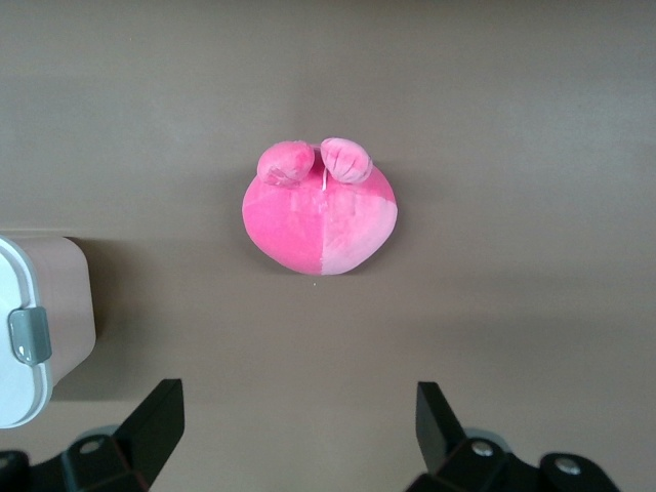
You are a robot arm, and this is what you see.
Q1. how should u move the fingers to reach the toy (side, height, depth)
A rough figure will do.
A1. Shift 0 centimetres right, 7 centimetres up and 27 centimetres forward.

